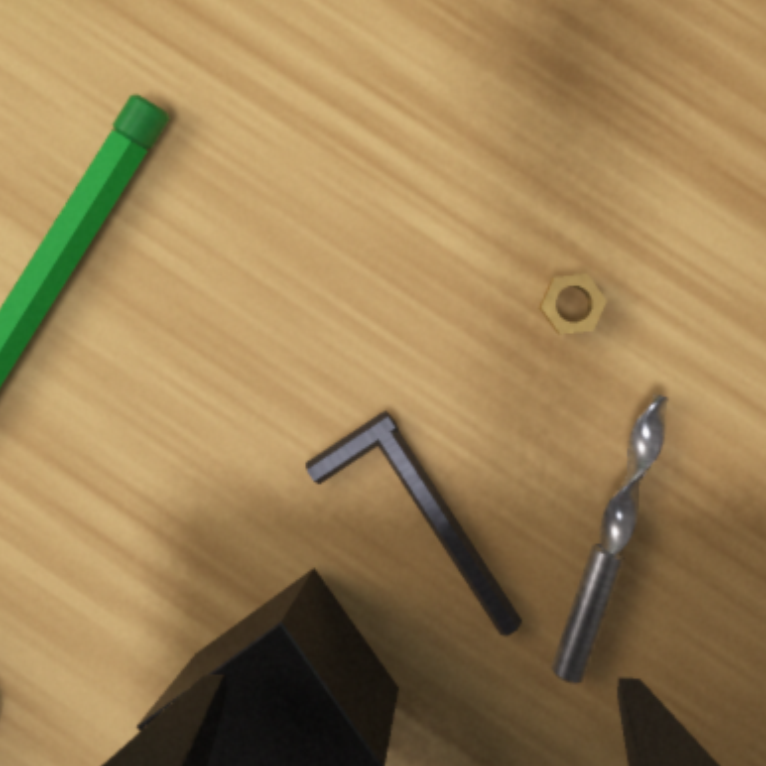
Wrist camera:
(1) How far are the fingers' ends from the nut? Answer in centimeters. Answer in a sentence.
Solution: Right now, the nut is 8.6 cm from the gripper tips.
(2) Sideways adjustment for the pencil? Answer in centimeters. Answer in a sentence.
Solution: The left-right offset of the pencil with respect to the end effector is 8.6 cm left.
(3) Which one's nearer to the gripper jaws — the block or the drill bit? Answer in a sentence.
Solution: Between the block and the drill bit, the closer to the fingers is the block.
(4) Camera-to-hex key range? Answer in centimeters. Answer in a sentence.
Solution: The hex key is at a depth of 17.6 cm.
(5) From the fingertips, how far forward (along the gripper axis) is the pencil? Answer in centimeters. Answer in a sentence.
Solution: The forward distance from the fingertips along the gripper's pointing direction to the pencil is 5.9 cm.
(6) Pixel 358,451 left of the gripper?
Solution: Yes.
